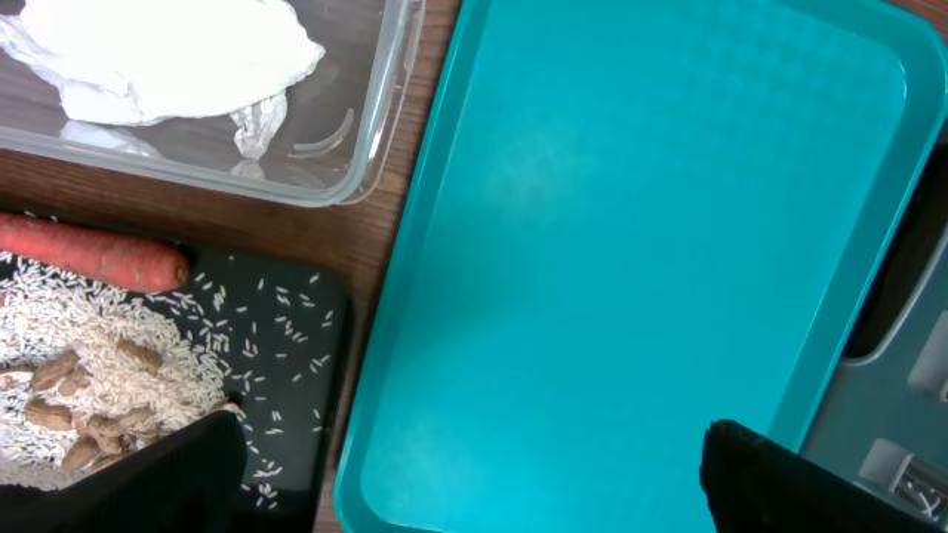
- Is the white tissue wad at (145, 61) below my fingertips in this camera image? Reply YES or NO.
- NO.
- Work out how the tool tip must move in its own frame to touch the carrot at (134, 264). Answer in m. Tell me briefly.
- Shift 0.175m left, 0.034m down and 0.149m forward.
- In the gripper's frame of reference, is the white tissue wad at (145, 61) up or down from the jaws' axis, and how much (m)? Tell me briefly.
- It's 0.061m up.
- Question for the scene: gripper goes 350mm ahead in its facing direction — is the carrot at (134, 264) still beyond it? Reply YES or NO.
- NO.
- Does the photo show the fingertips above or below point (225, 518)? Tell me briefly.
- The fingertips appear above point (225, 518) in the photo.
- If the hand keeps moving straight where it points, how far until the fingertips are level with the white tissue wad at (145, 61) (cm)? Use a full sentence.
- Only counting the approach direction, the white tissue wad at (145, 61) is forward of the fingertip plane by 16.7cm.
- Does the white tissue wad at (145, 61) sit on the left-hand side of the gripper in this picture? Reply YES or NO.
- YES.
